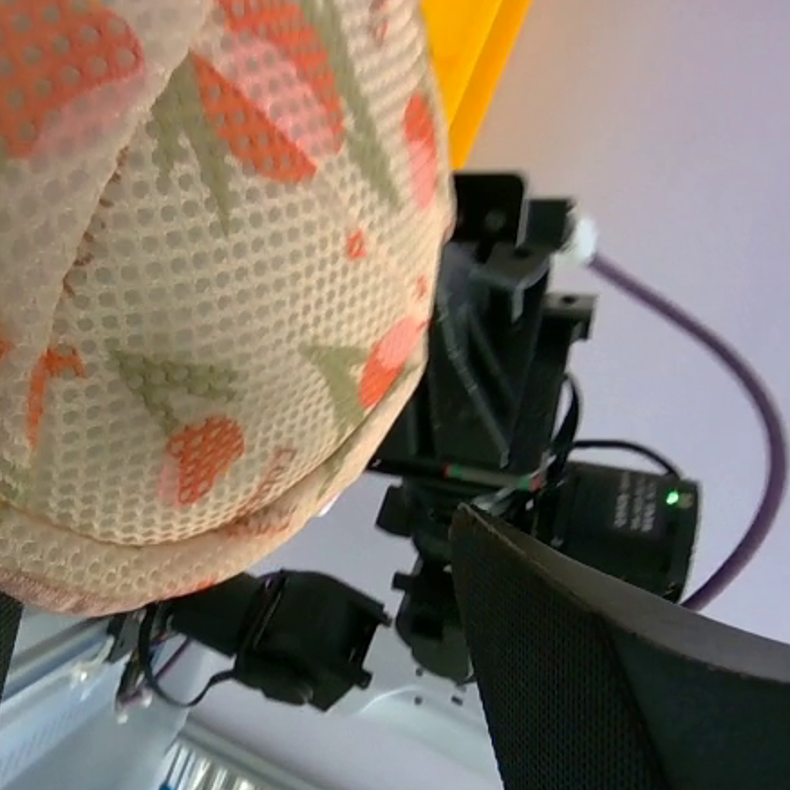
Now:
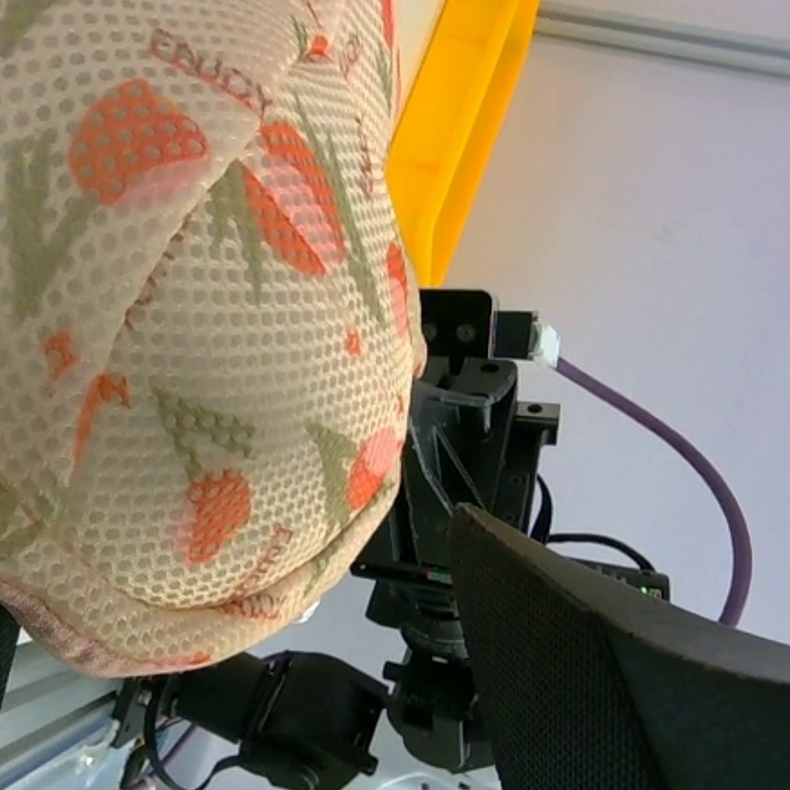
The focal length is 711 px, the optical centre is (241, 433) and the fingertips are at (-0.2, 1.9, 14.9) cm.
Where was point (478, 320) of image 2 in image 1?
[508, 207]
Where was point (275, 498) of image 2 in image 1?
[271, 425]
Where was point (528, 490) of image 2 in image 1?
[557, 387]
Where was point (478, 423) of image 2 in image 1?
[508, 310]
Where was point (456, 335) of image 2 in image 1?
[484, 223]
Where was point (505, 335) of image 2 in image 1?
[537, 223]
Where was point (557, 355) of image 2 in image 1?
[593, 248]
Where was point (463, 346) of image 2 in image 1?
[492, 235]
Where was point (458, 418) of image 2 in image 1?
[487, 302]
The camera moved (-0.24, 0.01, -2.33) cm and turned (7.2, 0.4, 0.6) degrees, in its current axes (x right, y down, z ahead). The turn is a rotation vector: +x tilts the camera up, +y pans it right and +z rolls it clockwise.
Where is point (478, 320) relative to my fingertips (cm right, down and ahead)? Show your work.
Same point in image 1: (508, 207)
Lens distortion: too large to triangulate
Depth by eye ≈ 33.2 cm
Right of the camera = (x - centre x) · depth / focal length = (478 - 241) · 33.2 / 711 = 11.1 cm
Down from the camera = (y - centre y) · depth / focal length = (320 - 433) · 33.2 / 711 = -5.3 cm
From the fingertips = (right, down, depth) - fingertips = (11.1, -5.3, 33.2) - (-0.2, 1.9, 14.9) = (11.3, -7.2, 18.3) cm
Would the fingertips close on that exact spot? no
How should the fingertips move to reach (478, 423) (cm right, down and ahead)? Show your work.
Same point in image 1: (508, 310)
Lens distortion: too large to triangulate
Depth by eye ≈ 26.5 cm
Right of the camera = (x - centre x) · depth / focal length = (478 - 241) · 26.5 / 711 = 8.8 cm
Down from the camera = (y - centre y) · depth / focal length = (423 - 433) · 26.5 / 711 = -0.4 cm
From the fingertips = (right, down, depth) - fingertips = (8.8, -0.4, 26.5) - (-0.2, 1.9, 14.9) = (9.0, -2.3, 11.6) cm
Would the fingertips close on that exact spot? no
